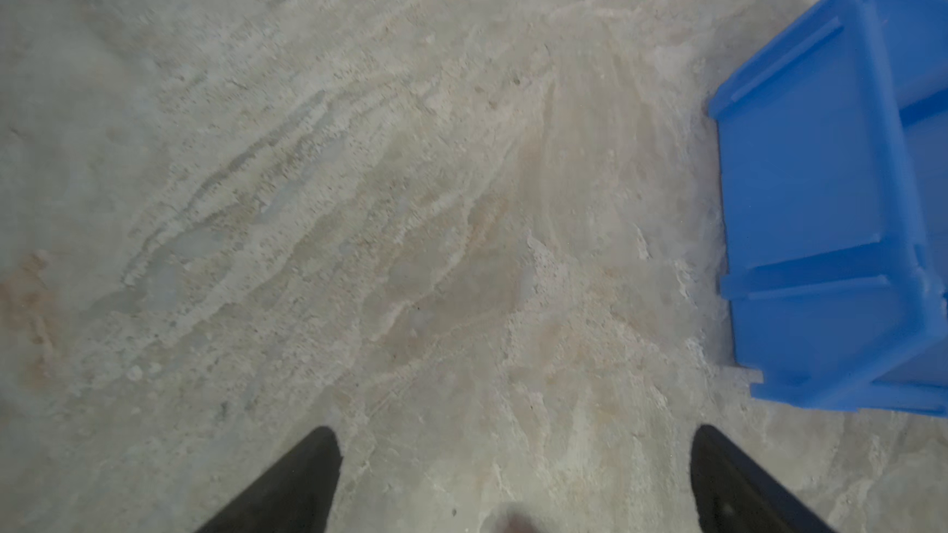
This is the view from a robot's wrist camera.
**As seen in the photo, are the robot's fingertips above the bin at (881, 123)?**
No.

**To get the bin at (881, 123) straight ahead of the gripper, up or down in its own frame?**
Up.

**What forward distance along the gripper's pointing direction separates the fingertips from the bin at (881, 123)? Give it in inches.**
4.6 in.

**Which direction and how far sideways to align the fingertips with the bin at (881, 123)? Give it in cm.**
17.8 cm to the right.

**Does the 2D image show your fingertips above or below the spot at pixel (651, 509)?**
Above.

